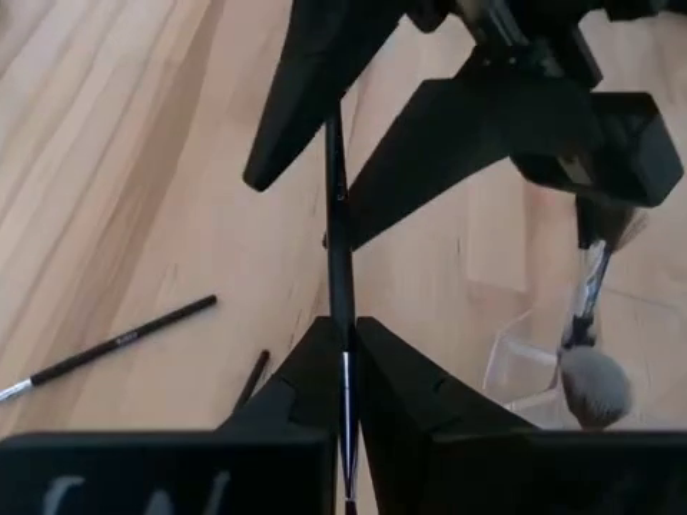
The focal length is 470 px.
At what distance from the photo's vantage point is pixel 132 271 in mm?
266

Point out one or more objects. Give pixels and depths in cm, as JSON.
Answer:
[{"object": "slim brush", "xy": [335, 215], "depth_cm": 13.2}]

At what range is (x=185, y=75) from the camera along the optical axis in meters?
0.340

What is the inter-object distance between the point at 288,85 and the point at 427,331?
0.678ft

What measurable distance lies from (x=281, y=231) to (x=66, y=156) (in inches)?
5.93

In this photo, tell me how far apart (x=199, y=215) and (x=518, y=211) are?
0.222m

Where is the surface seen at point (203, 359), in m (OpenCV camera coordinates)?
(-0.078, 0.057, 0.252)

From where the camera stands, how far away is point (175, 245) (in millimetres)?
278

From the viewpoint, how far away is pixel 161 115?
32.0cm

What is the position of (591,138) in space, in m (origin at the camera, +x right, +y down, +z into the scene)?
(0.067, -0.032, 0.131)

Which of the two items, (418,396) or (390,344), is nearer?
(418,396)

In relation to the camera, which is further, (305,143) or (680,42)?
(680,42)

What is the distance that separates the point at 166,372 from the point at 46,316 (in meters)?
0.076

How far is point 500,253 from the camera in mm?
321

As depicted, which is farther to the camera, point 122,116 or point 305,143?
point 122,116

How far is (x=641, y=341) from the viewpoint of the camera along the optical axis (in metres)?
0.312

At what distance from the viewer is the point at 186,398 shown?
0.793 ft

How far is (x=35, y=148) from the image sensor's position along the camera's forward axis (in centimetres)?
28.9
